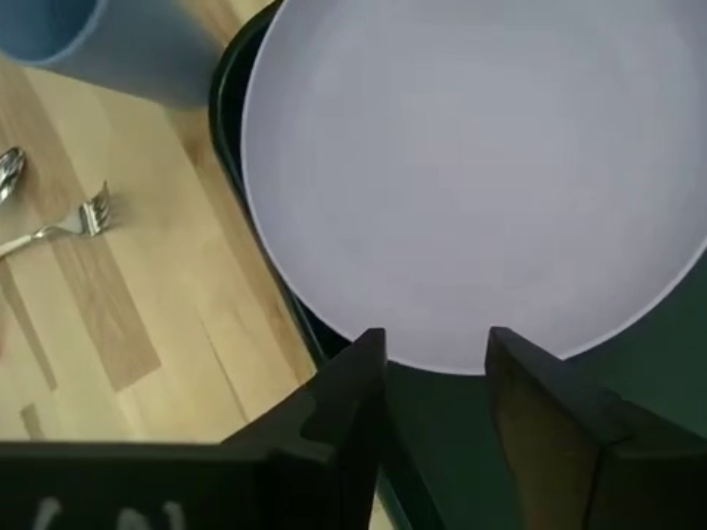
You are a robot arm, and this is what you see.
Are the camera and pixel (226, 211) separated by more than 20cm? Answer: Yes
